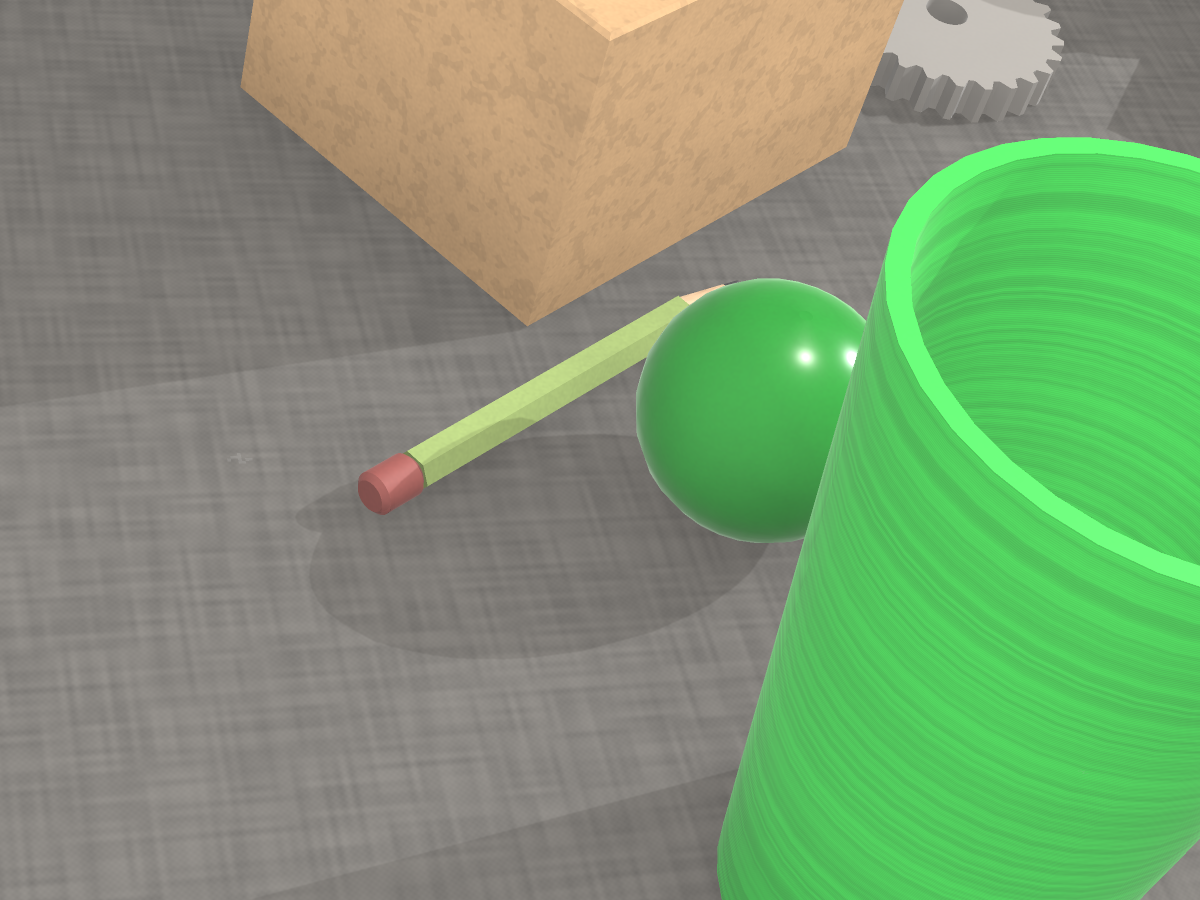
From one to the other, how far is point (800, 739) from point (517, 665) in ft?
0.23

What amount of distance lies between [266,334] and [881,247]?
0.410ft

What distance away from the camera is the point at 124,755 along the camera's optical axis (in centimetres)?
32.7

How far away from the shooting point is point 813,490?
14.14 inches

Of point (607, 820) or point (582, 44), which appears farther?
point (582, 44)

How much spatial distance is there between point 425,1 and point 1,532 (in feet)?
0.37

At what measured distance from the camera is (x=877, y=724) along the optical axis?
0.912 ft

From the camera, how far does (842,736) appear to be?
28.6 cm

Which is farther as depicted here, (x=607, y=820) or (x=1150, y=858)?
(x=607, y=820)

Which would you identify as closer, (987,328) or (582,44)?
(987,328)

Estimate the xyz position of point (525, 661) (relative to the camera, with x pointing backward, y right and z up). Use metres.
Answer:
(-0.356, -0.011, -0.032)

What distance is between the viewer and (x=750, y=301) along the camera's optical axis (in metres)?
0.36

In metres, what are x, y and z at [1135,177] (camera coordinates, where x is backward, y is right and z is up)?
(-0.289, 0.067, 0.034)

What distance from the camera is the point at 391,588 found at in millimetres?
360

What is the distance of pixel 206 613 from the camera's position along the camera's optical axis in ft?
1.14

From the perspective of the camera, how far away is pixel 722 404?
14.00 inches

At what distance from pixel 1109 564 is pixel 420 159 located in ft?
0.65
